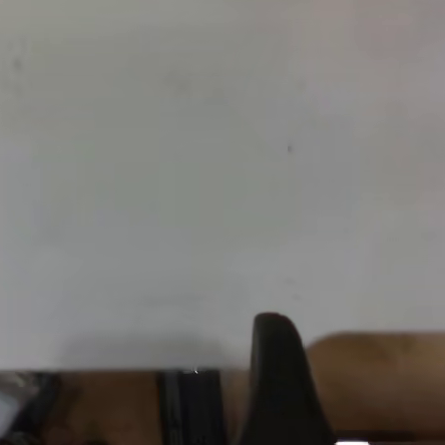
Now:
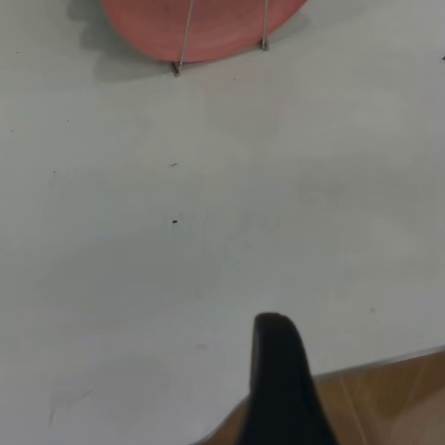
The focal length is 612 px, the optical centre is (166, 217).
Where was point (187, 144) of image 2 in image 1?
[323, 61]
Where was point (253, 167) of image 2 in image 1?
[388, 102]
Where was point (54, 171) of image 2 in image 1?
[176, 65]
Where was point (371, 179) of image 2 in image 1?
out of view
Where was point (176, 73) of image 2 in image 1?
out of view
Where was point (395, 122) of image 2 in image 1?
out of view
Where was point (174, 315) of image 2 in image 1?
[270, 245]
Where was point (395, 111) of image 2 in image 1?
out of view
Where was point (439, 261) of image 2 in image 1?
out of view
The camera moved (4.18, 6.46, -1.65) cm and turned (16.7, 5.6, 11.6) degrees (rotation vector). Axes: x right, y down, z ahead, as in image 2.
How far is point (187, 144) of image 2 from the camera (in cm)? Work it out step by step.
Same point in image 1: (323, 61)
Lens distortion: small
Corrected for the turn = (323, 61) rotated by (-16.7, -5.6, -11.6) degrees = (241, 222)
Disparity in y = 222 - 144 = 78 px
Pixels from centre = 222 - 217 = 5 px
Depth = (focal length × move down - pixels from centre × move ahead) / disparity = (612 × 6.46 - 5 × (-1.65)) / 78 = (3953.52 - (-8.25)) / 78 = 3961.77 / 78 = 50.8 cm
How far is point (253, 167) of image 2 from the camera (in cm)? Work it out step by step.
Same point in image 1: (388, 102)
Lens distortion: small
Corrected for the turn = (388, 102) rotated by (-16.7, -5.6, -11.6) degrees = (310, 247)
Disparity in y = 247 - 167 = 80 px
Pixels from centre = 247 - 217 = 30 px
Depth = (focal length × move down - pixels from centre × move ahead) / disparity = (612 × 6.46 - 30 × (-1.65)) / 80 = (3953.52 - (-49.5)) / 80 = 4003.02 / 80 = 50.0 cm
